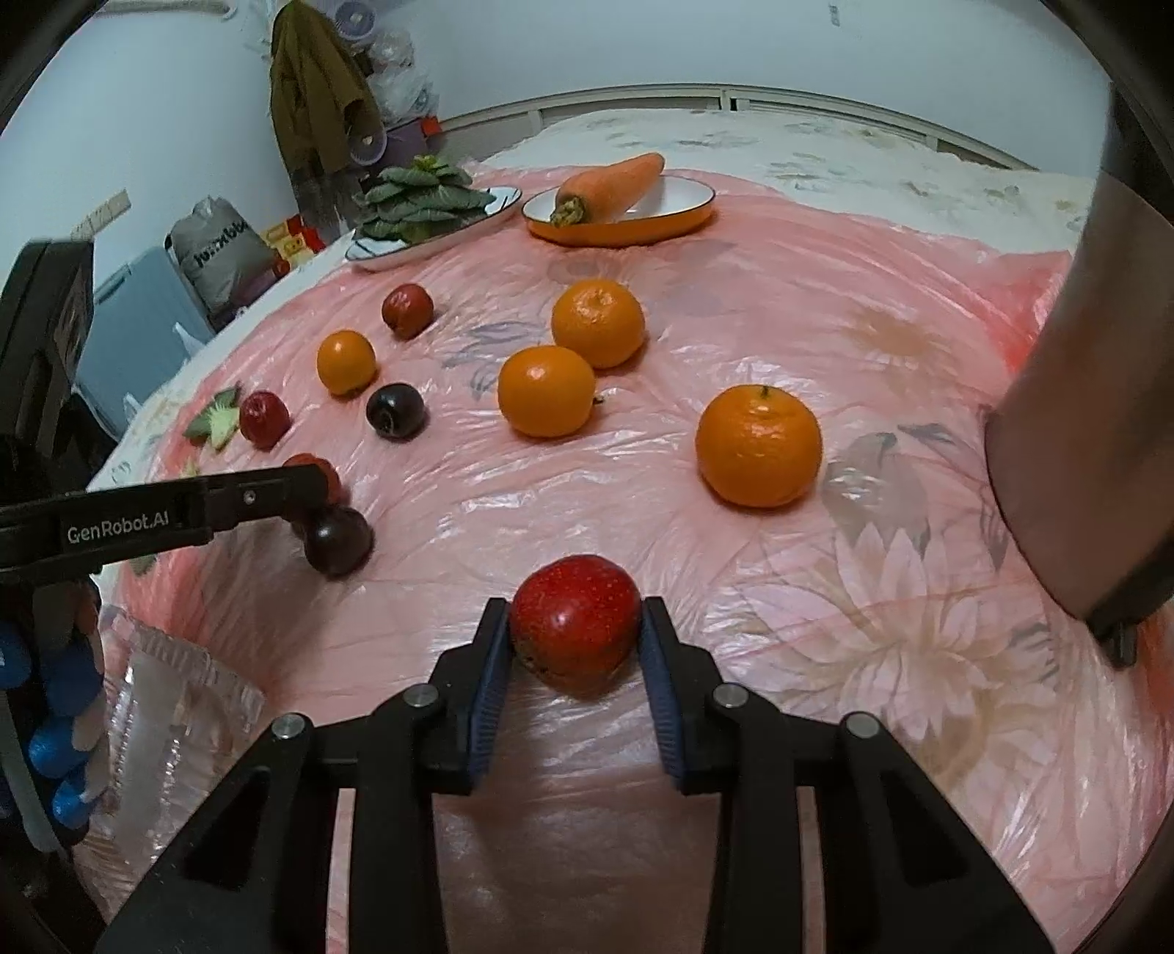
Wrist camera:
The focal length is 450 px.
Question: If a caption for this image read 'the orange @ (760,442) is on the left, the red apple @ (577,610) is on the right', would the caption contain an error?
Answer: yes

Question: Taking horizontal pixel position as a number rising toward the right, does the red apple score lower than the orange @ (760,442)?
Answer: yes

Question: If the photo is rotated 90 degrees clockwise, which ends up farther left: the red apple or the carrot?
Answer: the red apple

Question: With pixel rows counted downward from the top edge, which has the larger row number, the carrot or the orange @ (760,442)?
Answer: the orange

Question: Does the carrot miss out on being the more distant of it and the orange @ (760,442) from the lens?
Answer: no

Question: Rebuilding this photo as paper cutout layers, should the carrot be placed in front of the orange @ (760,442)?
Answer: no

